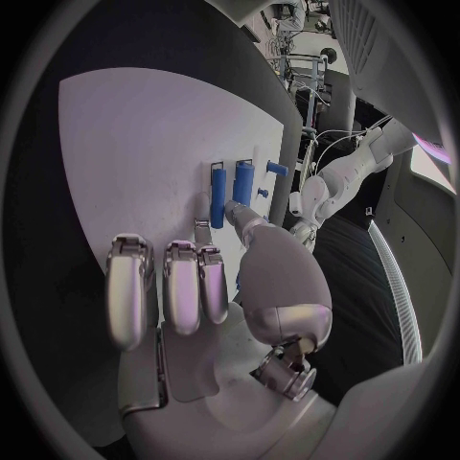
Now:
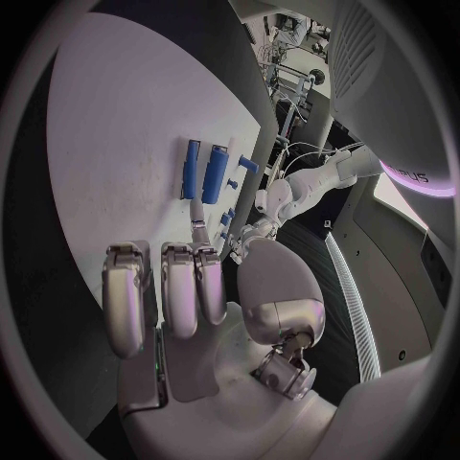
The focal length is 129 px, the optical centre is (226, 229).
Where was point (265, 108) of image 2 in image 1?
[285, 104]
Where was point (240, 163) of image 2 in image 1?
[268, 169]
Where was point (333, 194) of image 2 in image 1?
[372, 178]
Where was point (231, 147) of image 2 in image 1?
[256, 156]
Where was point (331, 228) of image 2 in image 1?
[373, 215]
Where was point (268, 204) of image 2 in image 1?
[304, 206]
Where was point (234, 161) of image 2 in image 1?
[261, 169]
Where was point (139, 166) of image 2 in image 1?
[166, 201]
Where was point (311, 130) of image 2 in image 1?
[337, 113]
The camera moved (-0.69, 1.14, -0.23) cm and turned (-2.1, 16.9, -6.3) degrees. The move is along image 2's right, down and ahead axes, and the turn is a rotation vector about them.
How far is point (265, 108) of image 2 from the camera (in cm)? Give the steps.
Match in image 1: (285, 104)
Lens distortion: too large to triangulate
Estimated depth ≈ 29.4 cm
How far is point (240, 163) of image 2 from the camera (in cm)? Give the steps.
Match in image 1: (268, 169)
Lens distortion: too large to triangulate
Estimated depth ≈ 26.4 cm
